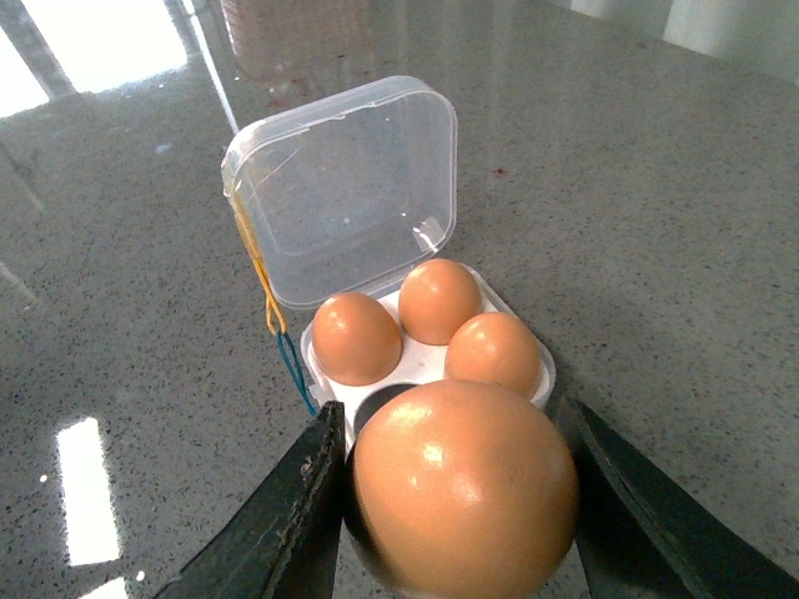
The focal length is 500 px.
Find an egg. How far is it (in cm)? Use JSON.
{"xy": [462, 512], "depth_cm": 7.4}
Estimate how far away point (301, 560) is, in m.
0.071
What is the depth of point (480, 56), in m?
0.566
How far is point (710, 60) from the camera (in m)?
0.488
